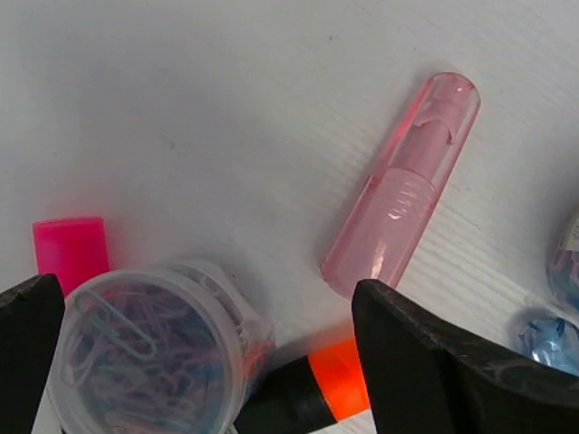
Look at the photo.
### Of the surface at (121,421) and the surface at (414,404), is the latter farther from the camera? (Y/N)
N

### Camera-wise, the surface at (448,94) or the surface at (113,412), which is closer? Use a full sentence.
Between the surface at (448,94) and the surface at (113,412), the one closer to the camera is the surface at (113,412).

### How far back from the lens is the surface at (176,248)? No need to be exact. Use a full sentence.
The range from the camera to the surface at (176,248) is 8 in.

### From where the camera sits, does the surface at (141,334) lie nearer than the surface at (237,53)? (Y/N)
Y

